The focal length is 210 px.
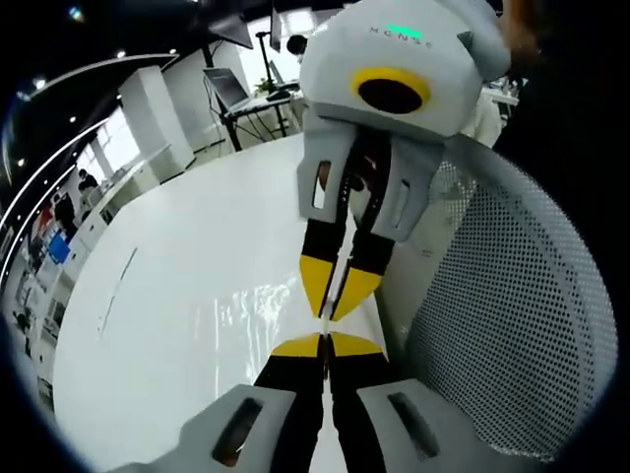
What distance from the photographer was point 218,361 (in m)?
0.197

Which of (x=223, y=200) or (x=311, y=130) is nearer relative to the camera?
(x=311, y=130)

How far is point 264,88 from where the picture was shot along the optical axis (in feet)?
8.948

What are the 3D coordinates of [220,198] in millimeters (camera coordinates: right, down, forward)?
(-248, -97, 471)

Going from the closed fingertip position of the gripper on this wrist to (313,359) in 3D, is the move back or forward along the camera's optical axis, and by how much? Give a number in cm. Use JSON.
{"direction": "back", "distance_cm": 4.4}

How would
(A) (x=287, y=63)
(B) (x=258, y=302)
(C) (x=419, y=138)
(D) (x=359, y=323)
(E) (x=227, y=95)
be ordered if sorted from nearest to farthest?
(C) (x=419, y=138) → (D) (x=359, y=323) → (B) (x=258, y=302) → (E) (x=227, y=95) → (A) (x=287, y=63)

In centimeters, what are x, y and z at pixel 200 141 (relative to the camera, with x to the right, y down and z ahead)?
(-282.6, -224.5, 391.7)

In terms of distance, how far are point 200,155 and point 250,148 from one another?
4453 mm

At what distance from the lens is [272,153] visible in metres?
0.609

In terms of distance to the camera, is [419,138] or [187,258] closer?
[419,138]

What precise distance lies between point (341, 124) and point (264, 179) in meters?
0.416

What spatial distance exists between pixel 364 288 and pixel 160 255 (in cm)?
45.4

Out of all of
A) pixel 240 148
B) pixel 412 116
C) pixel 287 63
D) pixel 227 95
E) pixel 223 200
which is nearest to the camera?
pixel 412 116

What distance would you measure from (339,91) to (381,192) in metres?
0.063

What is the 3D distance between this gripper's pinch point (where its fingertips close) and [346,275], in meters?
0.033

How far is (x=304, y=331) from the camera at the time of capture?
8.35 inches

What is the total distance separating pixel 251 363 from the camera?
19.3cm

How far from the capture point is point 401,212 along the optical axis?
0.379 feet

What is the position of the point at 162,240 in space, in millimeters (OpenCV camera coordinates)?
(-389, 8, 406)

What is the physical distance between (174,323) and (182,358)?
63mm

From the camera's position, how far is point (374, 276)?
12.6 centimetres

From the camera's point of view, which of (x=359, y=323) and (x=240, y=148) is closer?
(x=359, y=323)

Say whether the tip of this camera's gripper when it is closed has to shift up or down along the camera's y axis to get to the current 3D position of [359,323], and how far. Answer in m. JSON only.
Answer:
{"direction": "down", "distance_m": 0.041}

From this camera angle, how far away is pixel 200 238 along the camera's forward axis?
37.2 centimetres

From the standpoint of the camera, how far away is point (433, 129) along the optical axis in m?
0.075

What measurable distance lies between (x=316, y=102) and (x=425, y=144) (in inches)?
2.52

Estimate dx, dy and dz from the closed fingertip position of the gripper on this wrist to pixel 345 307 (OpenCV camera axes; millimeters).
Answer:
(19, -3, 12)
